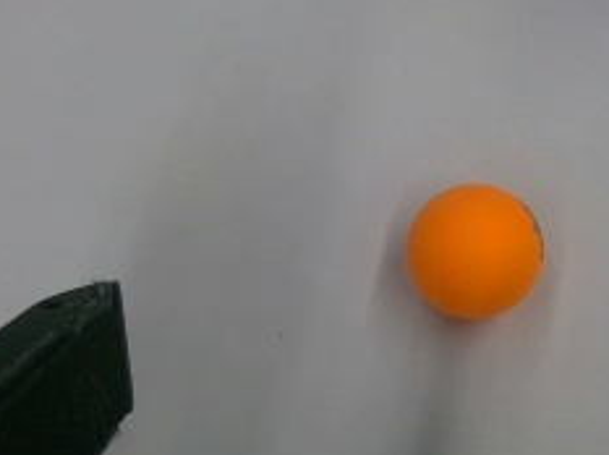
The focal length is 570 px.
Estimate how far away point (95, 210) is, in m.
0.226
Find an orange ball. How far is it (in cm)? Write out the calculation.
Position in the image: (477, 241)
Edge pixels: (409, 251), (542, 251)
Apparent size = 542 - 409 = 133 px
Real size ~ 3.8 cm
Depth = focal length * real size / apparent size = 570 * 3.8 / 133 = 16.3 cm
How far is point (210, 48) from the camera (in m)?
0.236
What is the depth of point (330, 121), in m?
0.218
